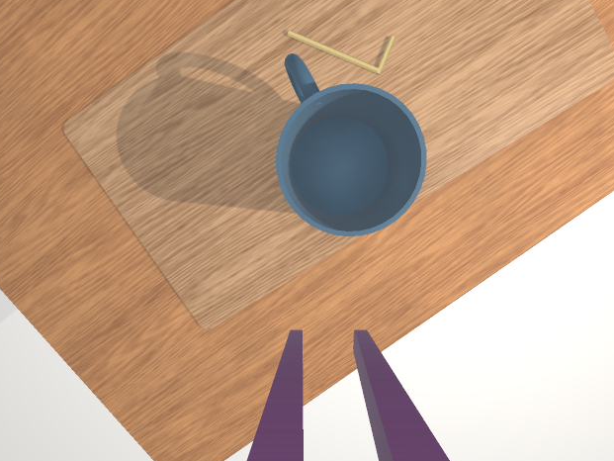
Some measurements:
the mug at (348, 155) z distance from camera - 30 cm
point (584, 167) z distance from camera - 31 cm
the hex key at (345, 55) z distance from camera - 29 cm
